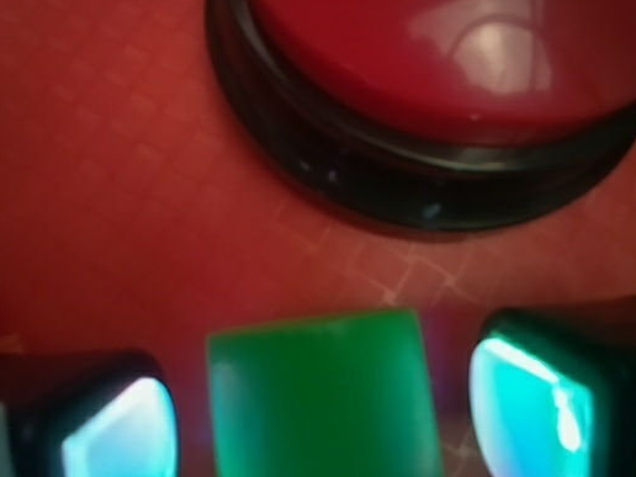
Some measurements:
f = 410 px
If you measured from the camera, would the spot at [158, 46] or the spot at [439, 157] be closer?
The spot at [439, 157].
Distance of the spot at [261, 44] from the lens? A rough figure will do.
6 cm.
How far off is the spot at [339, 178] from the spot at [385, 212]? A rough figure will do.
1 cm.
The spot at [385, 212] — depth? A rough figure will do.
7 cm.
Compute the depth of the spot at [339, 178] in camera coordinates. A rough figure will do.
7 cm.
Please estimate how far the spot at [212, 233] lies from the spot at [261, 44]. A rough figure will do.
3 cm.
